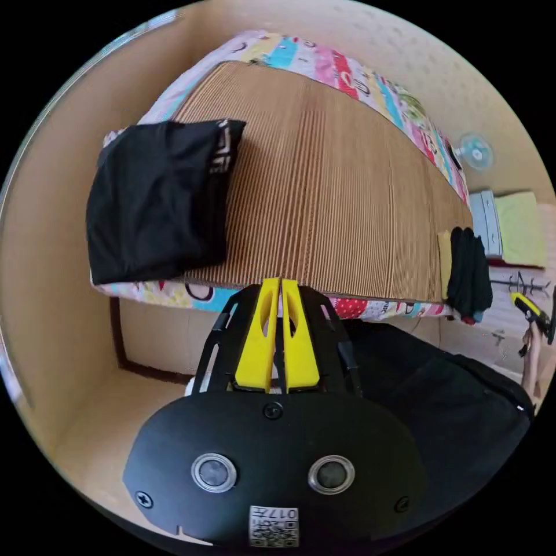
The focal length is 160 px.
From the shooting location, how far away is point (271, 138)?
33.8 cm

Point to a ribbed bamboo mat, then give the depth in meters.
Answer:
[324,191], 0.392 meters

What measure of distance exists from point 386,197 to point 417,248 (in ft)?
0.835

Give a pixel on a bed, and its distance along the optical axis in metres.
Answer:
(174, 292), 0.327 metres

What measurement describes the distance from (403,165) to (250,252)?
0.761 meters

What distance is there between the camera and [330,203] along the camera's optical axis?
39.9 cm

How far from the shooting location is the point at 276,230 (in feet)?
1.211

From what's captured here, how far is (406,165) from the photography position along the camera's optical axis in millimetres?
483

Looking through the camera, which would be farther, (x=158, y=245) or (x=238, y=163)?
(x=238, y=163)

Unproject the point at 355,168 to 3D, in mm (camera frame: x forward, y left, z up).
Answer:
(411, -238, 368)

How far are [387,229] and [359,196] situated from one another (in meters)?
0.150

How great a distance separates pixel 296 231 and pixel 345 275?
180mm

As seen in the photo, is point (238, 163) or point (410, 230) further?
point (410, 230)

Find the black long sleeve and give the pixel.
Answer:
(153, 200)

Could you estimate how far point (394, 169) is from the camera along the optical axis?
0.460m

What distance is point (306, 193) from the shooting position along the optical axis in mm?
380

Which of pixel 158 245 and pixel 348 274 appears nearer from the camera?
pixel 158 245

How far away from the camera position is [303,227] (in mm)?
386

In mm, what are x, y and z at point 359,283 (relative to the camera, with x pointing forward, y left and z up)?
(443, -230, 1)

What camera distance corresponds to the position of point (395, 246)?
0.473m
